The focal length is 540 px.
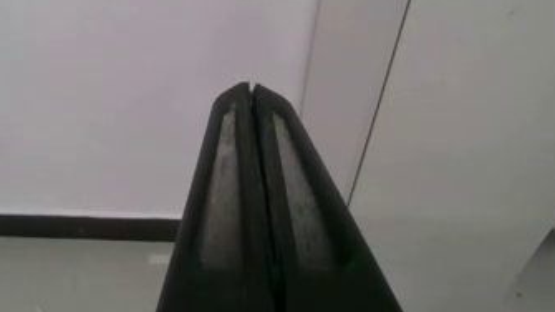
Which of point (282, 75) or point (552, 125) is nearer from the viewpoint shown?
point (552, 125)

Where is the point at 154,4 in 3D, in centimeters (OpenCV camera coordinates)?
(-15.7, -19.3, 66.9)

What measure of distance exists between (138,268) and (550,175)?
26.61 inches

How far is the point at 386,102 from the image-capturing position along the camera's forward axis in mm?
470

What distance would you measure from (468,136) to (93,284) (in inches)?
27.25

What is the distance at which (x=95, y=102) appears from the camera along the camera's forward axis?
76.8 cm

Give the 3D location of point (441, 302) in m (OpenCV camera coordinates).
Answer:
(0.212, 0.192, 0.756)

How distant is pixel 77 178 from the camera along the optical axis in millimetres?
879

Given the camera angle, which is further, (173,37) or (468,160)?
(173,37)

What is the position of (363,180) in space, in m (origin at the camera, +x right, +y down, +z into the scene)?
(0.081, 0.023, 0.544)

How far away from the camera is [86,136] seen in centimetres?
81.4

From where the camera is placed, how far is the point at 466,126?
0.506 meters

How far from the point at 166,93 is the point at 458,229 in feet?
1.382

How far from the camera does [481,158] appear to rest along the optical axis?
0.539 m

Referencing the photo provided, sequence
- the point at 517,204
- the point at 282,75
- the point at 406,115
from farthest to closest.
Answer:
the point at 282,75, the point at 517,204, the point at 406,115

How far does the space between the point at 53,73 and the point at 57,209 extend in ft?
1.002

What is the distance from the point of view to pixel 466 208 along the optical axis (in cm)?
59.6

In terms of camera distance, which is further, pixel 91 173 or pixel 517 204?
pixel 91 173

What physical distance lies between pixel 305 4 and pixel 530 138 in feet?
1.022

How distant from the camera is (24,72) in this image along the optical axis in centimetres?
71.6

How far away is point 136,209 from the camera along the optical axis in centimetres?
94.9

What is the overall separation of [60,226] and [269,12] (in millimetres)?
556

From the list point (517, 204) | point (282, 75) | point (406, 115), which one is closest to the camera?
point (406, 115)
